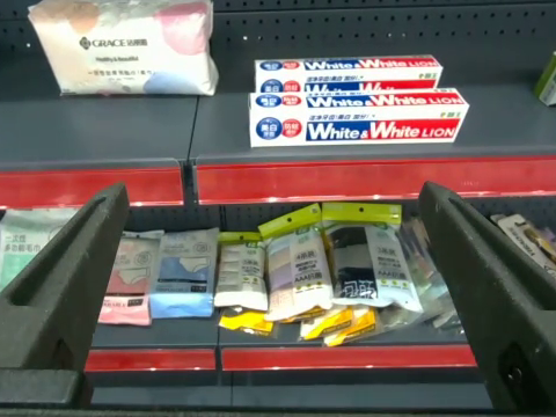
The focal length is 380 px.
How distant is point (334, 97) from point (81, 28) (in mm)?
286

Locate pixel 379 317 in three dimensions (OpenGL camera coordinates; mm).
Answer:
(168, -185, -662)

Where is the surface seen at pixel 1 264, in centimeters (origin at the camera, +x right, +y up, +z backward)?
(-51.5, -10.5, -66.1)

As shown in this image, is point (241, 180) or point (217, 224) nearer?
point (241, 180)

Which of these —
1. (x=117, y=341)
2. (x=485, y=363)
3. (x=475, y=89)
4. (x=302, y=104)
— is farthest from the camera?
(x=117, y=341)

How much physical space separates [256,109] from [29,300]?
0.294 meters

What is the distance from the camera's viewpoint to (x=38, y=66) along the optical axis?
52.8cm

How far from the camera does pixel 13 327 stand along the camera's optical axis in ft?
0.231

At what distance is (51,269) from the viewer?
3.42 inches

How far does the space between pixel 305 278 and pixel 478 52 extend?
444 mm

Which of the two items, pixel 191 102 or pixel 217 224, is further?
pixel 217 224

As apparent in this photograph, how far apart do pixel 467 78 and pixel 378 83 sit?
0.164 metres

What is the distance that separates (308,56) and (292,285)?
0.385 meters

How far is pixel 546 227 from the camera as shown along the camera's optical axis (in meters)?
0.945

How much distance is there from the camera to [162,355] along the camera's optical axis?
66.9cm

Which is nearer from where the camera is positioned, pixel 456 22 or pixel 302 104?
pixel 302 104

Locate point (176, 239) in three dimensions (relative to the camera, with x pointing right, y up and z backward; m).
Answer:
(-0.212, -0.064, -0.777)

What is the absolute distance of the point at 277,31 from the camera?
0.579 meters

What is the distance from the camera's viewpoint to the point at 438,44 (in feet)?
2.011

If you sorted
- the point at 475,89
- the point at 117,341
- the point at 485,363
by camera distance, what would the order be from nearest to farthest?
the point at 485,363 < the point at 475,89 < the point at 117,341

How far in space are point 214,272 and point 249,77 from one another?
39.7 cm

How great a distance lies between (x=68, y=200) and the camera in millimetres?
357

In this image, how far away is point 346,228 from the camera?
29.95 inches
